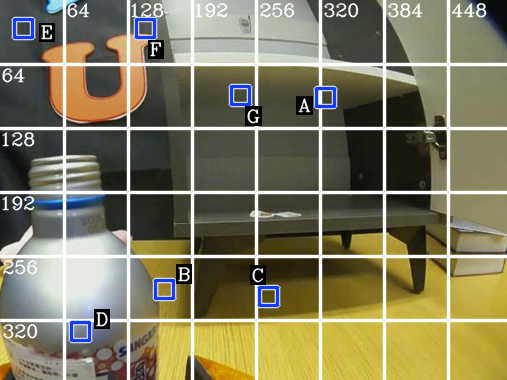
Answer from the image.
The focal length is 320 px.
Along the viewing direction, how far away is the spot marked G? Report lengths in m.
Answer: 0.453
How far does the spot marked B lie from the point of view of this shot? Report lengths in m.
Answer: 0.420
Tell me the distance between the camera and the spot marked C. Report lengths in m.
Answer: 0.413
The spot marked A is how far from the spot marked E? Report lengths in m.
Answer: 0.850
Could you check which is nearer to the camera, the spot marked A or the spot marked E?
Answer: spot marked A
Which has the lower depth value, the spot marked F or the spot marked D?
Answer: spot marked D
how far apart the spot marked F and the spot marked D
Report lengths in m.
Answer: 0.860
